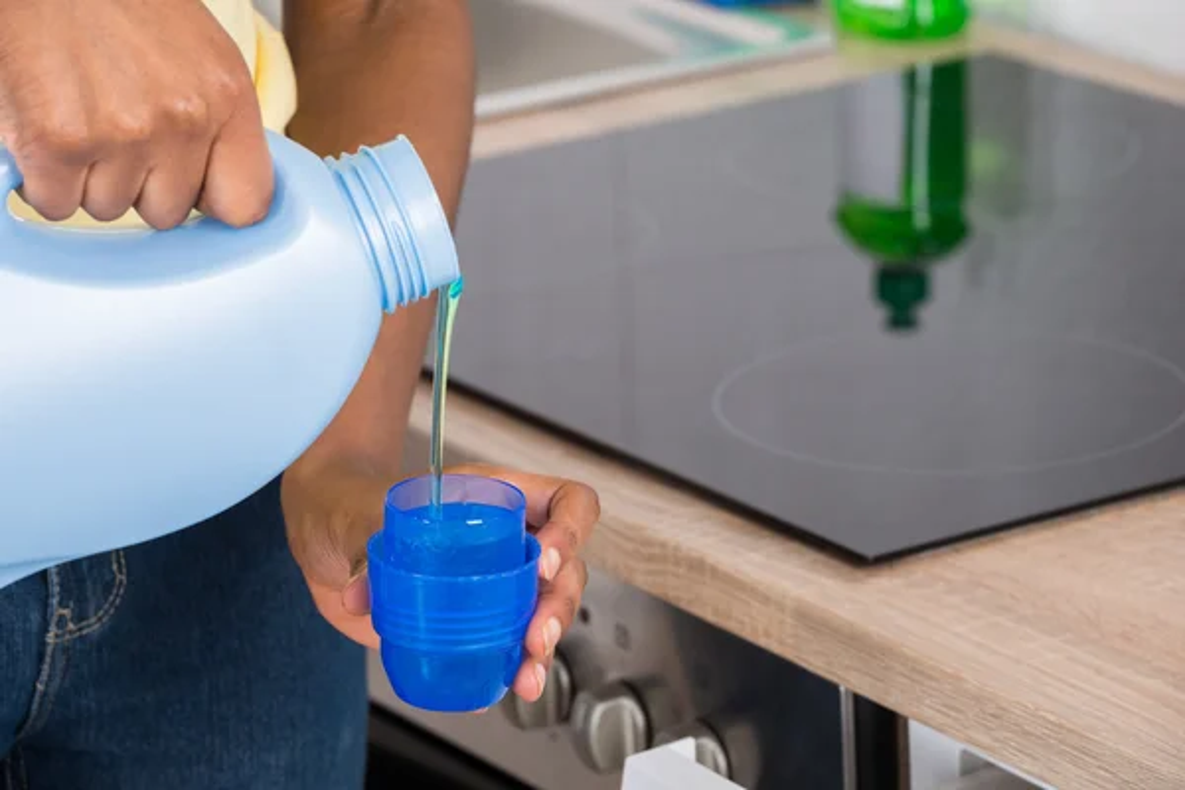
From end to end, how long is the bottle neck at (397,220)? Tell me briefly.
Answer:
Roughly 0.06 m at its longest.
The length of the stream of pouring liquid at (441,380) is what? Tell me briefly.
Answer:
close to 0.09 m
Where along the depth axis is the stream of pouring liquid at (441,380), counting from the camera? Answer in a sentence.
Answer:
The camera is 1.45 m from the stream of pouring liquid at (441,380).
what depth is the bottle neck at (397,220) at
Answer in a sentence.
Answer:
It's about 1.35 m away.
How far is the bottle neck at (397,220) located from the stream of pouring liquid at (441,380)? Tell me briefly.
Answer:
Straight line: 0.11 m.
